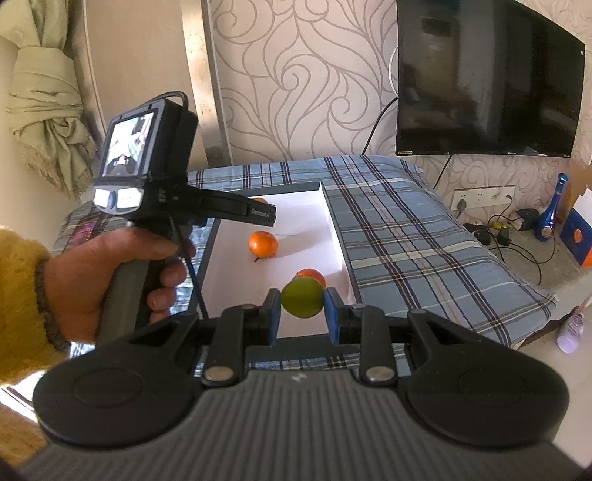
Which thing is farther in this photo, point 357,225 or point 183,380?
point 357,225

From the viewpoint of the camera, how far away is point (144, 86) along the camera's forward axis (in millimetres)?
544

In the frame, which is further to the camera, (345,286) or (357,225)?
(357,225)

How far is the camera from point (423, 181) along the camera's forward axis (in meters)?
0.597

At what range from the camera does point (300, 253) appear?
0.377m

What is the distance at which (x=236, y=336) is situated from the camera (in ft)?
0.239

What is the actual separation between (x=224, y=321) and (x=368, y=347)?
0.045m

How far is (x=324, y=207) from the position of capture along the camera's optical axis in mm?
451

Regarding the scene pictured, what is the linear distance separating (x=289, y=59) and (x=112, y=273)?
0.642 metres

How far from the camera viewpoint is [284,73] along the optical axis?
2.038 ft

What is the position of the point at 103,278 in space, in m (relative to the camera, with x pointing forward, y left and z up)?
(0.151, 0.136, -0.035)

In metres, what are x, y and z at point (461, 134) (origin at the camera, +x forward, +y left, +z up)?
(0.664, -0.467, 0.268)

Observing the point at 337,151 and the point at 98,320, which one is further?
the point at 337,151

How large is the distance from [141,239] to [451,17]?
785 mm

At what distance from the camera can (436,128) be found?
650 millimetres

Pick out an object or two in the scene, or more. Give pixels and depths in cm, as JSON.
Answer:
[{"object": "tangerine", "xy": [263, 244], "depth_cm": 35.4}, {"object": "green fruit", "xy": [302, 298], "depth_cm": 13.9}]

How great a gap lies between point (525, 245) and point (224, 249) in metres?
1.124

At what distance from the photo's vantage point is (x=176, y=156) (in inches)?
6.42
